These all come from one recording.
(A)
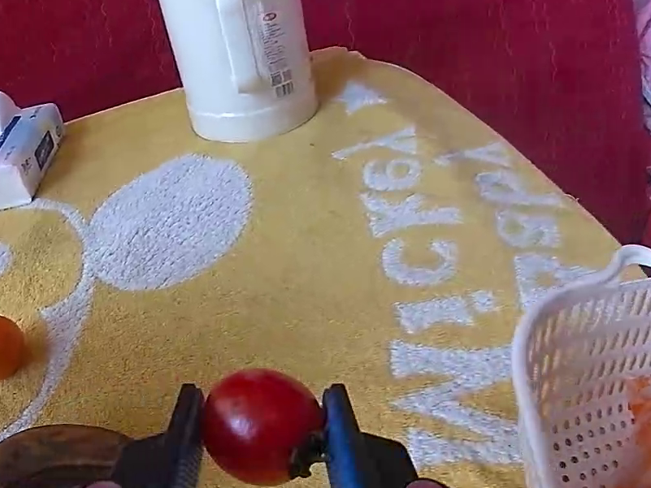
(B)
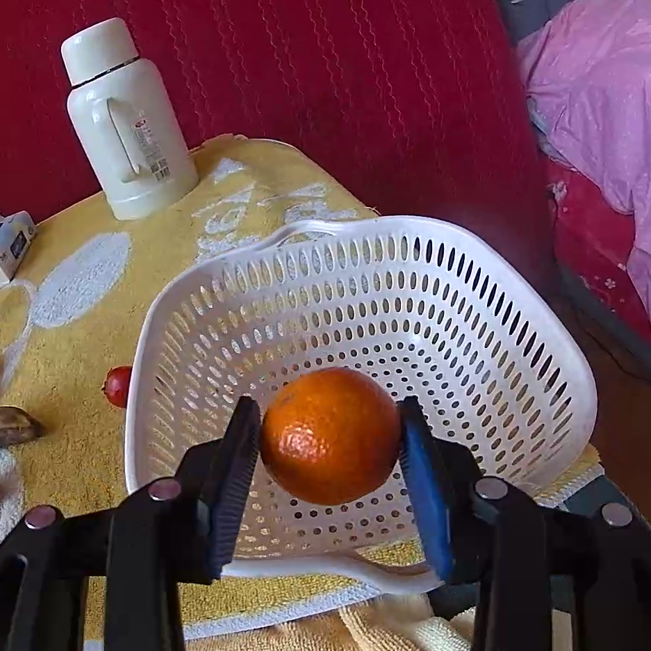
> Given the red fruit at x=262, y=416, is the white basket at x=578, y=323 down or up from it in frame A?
up
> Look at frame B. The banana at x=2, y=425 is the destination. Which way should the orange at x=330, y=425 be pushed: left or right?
left
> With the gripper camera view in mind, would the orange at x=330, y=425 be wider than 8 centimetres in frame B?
No
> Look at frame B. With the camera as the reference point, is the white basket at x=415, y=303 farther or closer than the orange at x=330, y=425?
farther
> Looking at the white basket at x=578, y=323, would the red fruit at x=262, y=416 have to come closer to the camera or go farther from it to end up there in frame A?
farther
